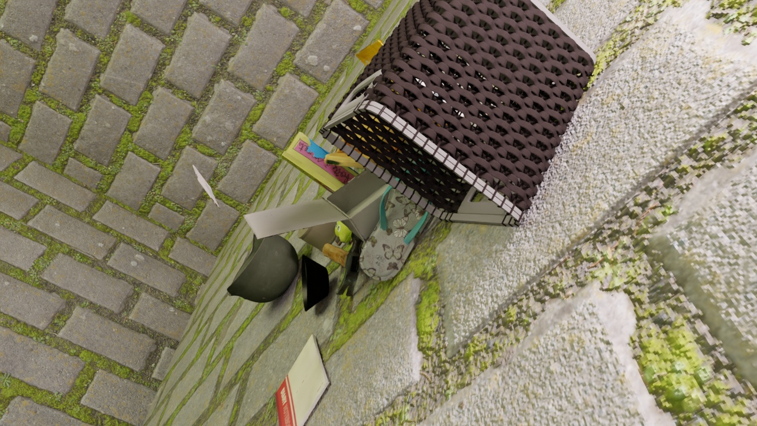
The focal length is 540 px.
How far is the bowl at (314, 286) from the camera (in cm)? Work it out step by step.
Opposite edges: (303, 255), (308, 310)
Real span across the view ~ 12.1 cm
Span in the image = sqrt((308 - 303)**2 + (310 - 255)**2) = 55 px
Depth = focal length * real span / span in the image = 540 * 12.1 / 55 = 118.8 cm
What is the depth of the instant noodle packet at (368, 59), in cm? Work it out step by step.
Opposite edges: (351, 92), (464, 116)
Real span across the view ~ 23.0 cm
Span in the image = sqrt((464 - 351)**2 + (116 - 92)**2) = 116 px
Depth = focal length * real span / span in the image = 540 * 23.0 / 116 = 107.1 cm
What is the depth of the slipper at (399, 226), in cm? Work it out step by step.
Opposite edges: (409, 199), (366, 276)
Real span across the view ~ 14.7 cm
Span in the image = sqrt((409 - 366)**2 + (276 - 199)**2) = 88 px
Depth = focal length * real span / span in the image = 540 * 14.7 / 88 = 90.2 cm
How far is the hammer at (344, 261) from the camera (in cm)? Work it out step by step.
Opposite edges: (353, 240), (352, 293)
Real span across the view ~ 11.6 cm
Span in the image = sqrt((353 - 352)**2 + (293 - 240)**2) = 53 px
Depth = focal length * real span / span in the image = 540 * 11.6 / 53 = 118.2 cm
